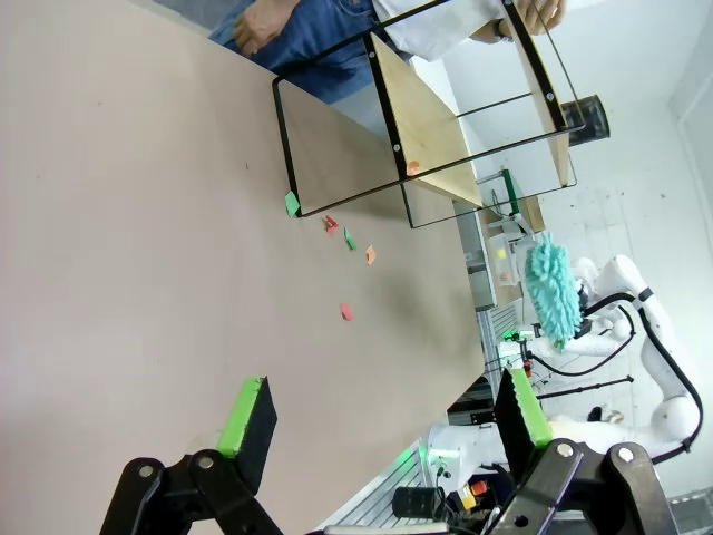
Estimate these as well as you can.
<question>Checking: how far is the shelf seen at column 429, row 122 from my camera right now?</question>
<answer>56.2 cm</answer>
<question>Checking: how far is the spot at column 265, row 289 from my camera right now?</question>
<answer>43.8 cm</answer>
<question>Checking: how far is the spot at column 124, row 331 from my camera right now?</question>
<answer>28.1 cm</answer>
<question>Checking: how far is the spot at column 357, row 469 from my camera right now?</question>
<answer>50.5 cm</answer>
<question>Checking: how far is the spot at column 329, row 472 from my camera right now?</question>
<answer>45.4 cm</answer>
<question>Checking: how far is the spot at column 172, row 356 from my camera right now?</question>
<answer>31.5 cm</answer>
